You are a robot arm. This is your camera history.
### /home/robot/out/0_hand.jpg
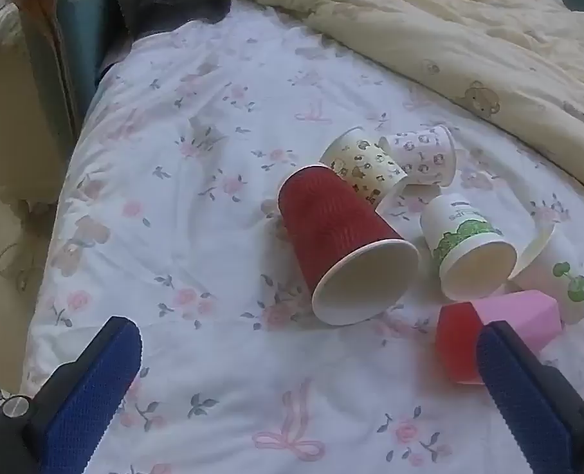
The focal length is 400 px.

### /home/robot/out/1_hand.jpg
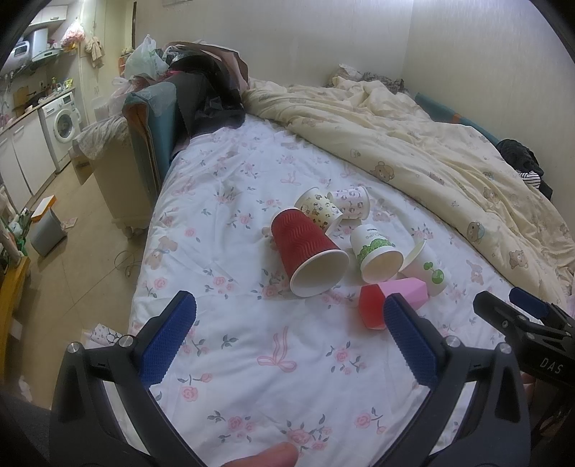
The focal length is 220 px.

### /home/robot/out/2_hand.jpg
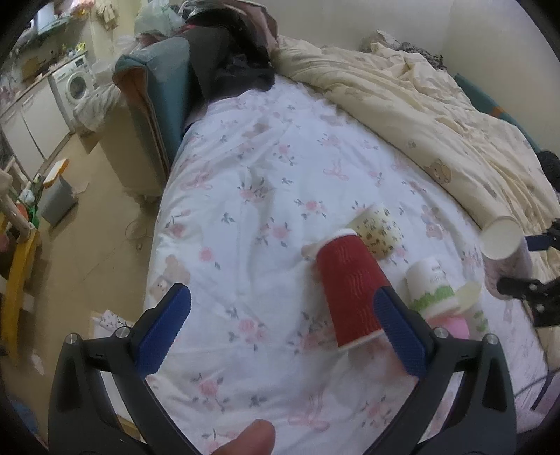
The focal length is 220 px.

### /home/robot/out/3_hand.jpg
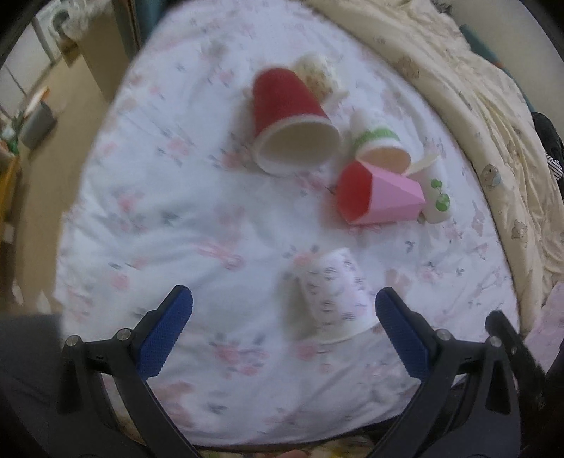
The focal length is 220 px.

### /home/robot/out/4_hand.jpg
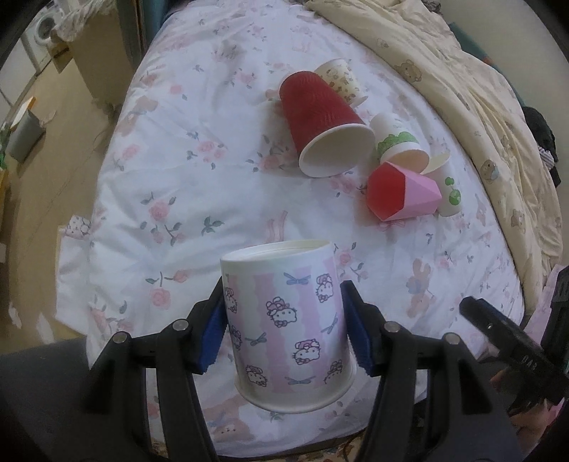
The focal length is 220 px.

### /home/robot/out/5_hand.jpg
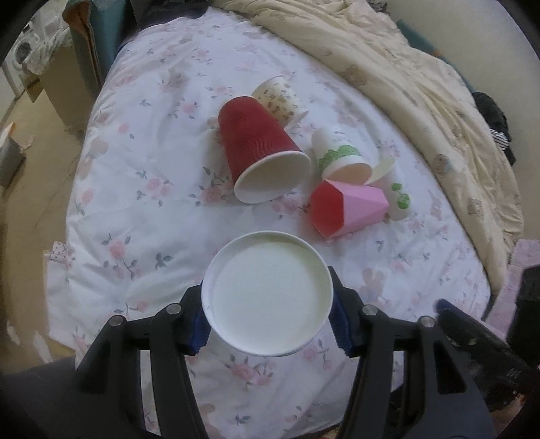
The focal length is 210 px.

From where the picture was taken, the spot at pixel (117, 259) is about 0.176 m away.
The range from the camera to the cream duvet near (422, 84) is 0.459 m.
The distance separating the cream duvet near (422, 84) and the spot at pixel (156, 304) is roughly 0.879 m.
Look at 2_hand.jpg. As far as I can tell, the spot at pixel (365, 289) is 0.192 m from the camera.
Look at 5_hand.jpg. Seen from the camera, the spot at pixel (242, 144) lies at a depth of 0.198 m.
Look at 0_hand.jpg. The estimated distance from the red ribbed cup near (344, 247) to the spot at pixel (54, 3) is 0.425 m.
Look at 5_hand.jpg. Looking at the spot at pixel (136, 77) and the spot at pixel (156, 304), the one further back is the spot at pixel (136, 77).
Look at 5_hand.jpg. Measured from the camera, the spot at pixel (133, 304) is 0.169 m away.
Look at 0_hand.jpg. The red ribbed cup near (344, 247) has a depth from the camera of 0.262 m.
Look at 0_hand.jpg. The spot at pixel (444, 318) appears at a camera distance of 0.281 m.
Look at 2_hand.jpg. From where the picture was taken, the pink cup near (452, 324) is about 0.191 m away.
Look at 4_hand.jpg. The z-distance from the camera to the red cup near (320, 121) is 0.184 m.
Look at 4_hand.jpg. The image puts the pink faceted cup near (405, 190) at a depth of 0.202 m.
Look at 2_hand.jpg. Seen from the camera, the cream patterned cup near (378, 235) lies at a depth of 0.261 m.
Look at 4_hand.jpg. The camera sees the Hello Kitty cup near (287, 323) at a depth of 0.074 m.
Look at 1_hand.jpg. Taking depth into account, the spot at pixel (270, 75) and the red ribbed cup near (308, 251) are 1.458 m apart.
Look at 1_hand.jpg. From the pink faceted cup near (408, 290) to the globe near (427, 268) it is 0.069 m.
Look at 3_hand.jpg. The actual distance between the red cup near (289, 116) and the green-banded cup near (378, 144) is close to 0.102 m.
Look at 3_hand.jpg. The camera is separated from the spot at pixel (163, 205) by 0.199 m.
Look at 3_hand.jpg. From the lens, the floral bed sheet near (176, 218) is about 0.199 m away.
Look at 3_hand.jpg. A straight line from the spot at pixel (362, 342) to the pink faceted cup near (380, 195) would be 0.158 m long.
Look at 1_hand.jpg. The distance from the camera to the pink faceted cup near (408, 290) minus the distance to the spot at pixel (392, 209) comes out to -0.204 m.
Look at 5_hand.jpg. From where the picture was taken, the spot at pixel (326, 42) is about 0.367 m away.
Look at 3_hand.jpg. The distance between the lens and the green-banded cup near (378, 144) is 0.202 m.
